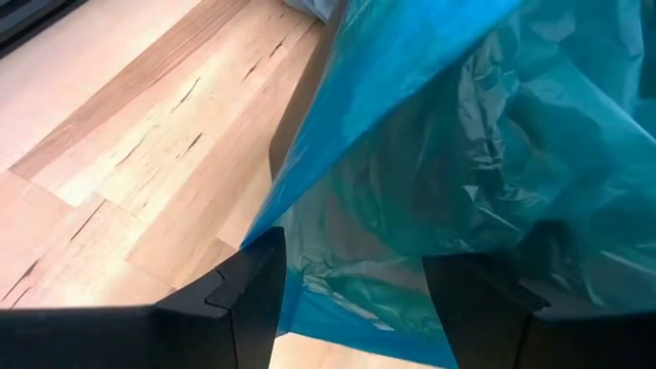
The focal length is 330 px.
Query: Say the depth of the point at (36, 94). [inches] Digits only.
Result: 8.9
Query: How much farther off is the point at (273, 98) than the point at (116, 38)? [inches] Digits only.
Result: 2.3
Query: What distance is the point at (215, 210) from the camera at? [inches] Digits only.
Result: 10.5
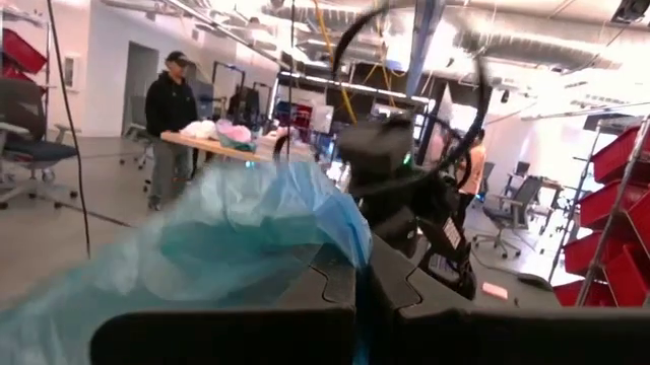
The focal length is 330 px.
Query: Say the depth of the point at (49, 273). [inches] Digits only.
Result: 87.6
Query: What distance is the point at (566, 261) from the camera at? [inches] Digits only.
Result: 88.4
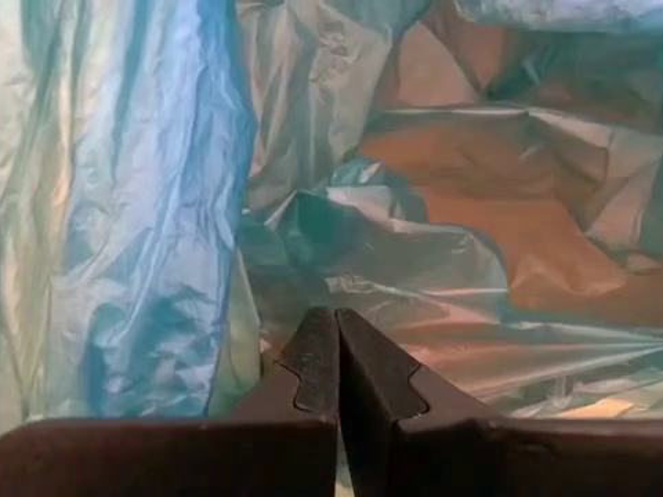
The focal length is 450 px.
Query: Say the depth of the point at (567, 421). [inches] Digits only.
Result: 1.5
Query: What distance is the point at (521, 432) from the camera at? [inches] Digits only.
Result: 1.4
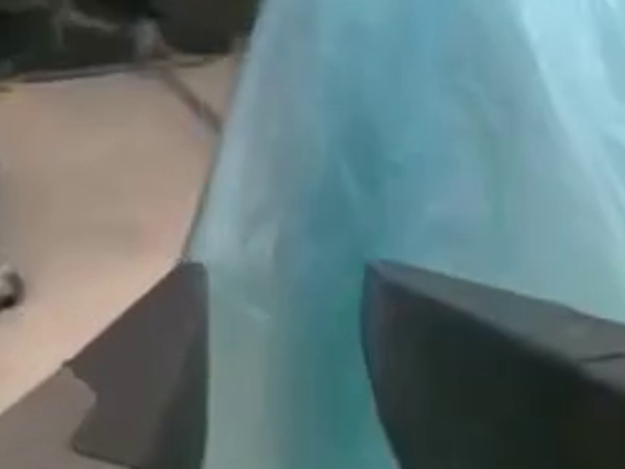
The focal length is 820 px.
Query: Say the depth of the point at (124, 166). [inches] Digits only.
Result: 133.0
Query: What distance is the point at (36, 91) from the camera at? [inches] Digits only.
Result: 164.8
